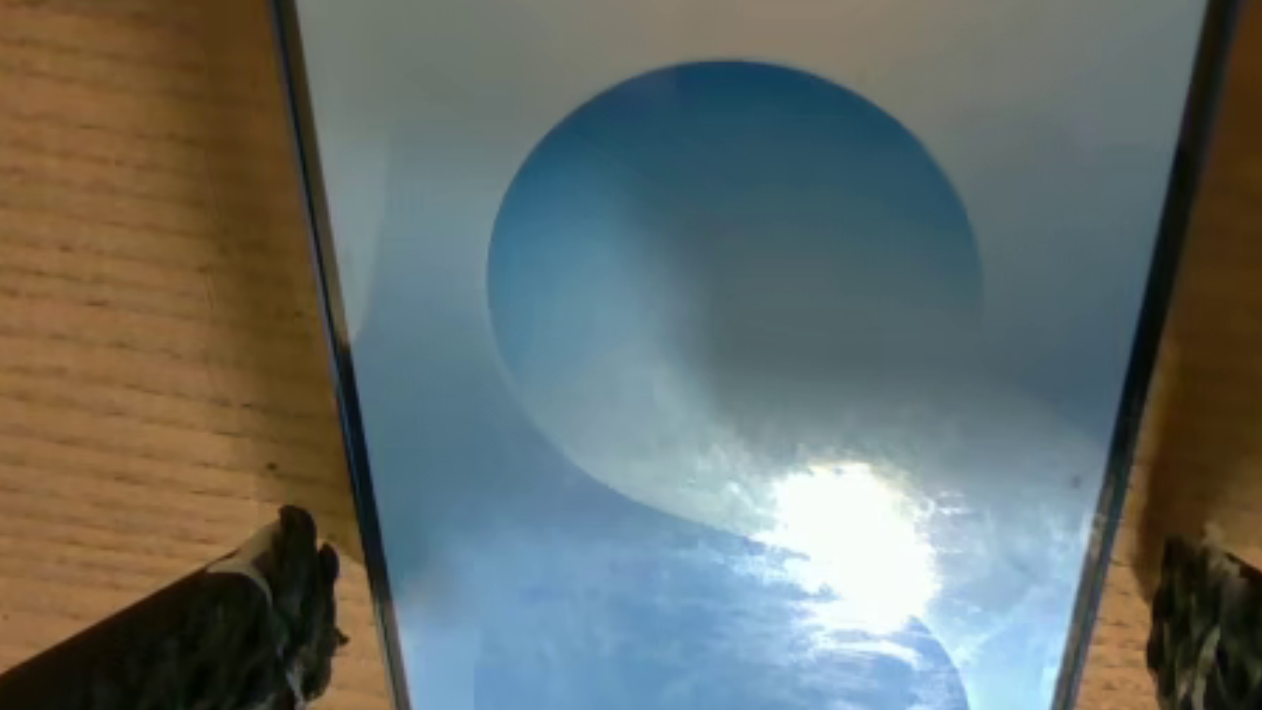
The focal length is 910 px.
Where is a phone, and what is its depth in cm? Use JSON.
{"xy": [752, 35], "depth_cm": 7.2}
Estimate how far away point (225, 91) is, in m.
0.083
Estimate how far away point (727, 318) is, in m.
0.082
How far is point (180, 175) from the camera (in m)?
0.087
